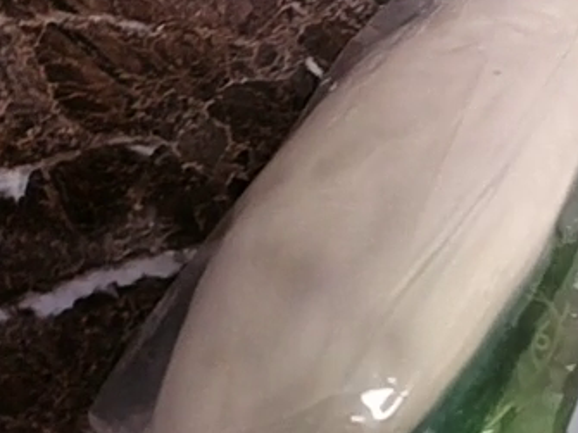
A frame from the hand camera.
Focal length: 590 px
From where this photo was taken, how far away is the point at (216, 23), in m?
Answer: 0.145m.
Camera-to-point at (21, 123) range, in m?
Answer: 0.110m.
Report the point-to-point distance between the point at (75, 178) and the point at (169, 221). (Unit: m)
Answer: 0.025m.
Work out how far the point at (169, 221) is from the camera's viewpoint. (Unit: m)
Answer: 0.133m.
depth of the point at (354, 121)
(Unit: m)
Answer: 0.119m.
Depth to the point at (30, 61), please. (Unit: m)
Answer: 0.111m.
